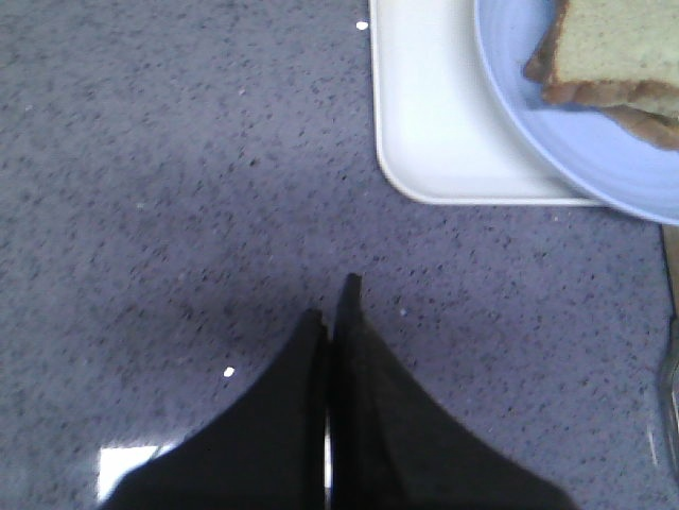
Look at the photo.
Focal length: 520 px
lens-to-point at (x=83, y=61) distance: 11.7 inches
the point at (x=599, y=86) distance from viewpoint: 10.3 inches
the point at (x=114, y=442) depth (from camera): 10.1 inches
